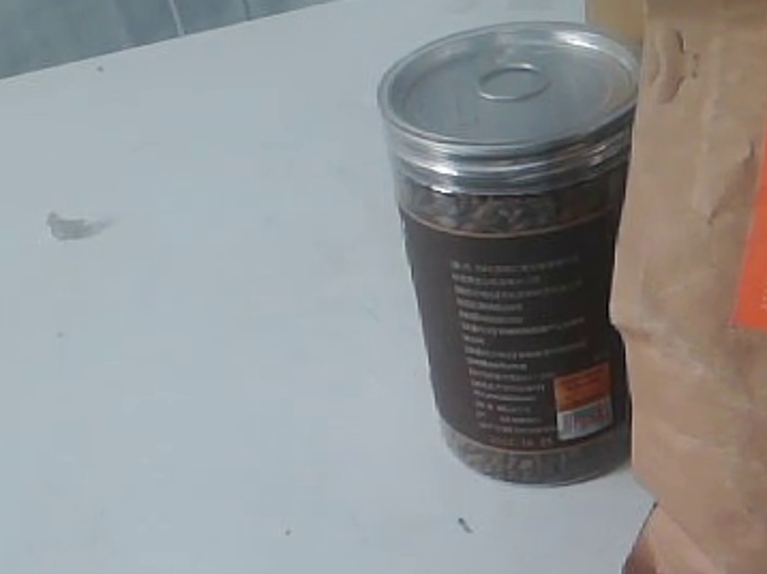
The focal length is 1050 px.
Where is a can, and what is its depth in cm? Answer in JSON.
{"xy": [510, 114], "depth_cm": 27.3}
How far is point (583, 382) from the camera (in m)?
0.302
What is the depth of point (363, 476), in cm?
34.3
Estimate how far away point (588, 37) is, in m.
0.291
